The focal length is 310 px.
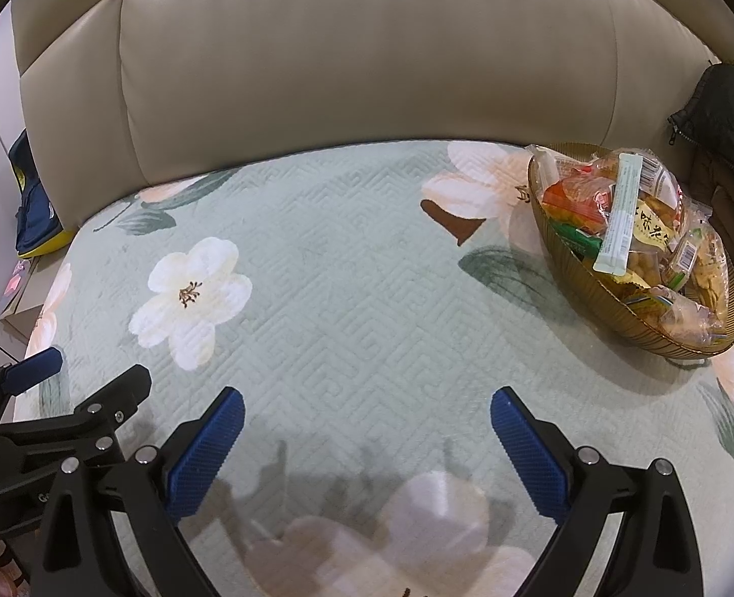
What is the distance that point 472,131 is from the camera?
333 millimetres

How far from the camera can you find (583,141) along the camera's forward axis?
32.9 centimetres

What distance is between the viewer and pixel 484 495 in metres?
0.156

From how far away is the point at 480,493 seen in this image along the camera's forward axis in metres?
0.157

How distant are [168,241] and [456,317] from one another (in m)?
0.310

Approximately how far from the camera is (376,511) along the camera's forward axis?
157 millimetres

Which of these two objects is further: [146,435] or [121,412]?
[146,435]

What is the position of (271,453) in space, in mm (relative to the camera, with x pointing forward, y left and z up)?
(179, 63, -101)

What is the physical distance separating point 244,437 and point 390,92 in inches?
13.97

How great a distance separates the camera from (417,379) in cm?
20.3

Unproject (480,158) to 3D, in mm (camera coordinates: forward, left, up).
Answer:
(328, -134, 166)

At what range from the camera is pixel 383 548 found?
0.143 meters

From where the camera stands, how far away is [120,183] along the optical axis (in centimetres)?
34.0

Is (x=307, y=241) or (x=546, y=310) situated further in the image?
(x=307, y=241)

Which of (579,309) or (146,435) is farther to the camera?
(579,309)

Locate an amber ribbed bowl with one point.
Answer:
[656,336]

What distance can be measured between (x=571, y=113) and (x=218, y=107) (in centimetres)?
44.4

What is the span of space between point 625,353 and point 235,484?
31.5cm
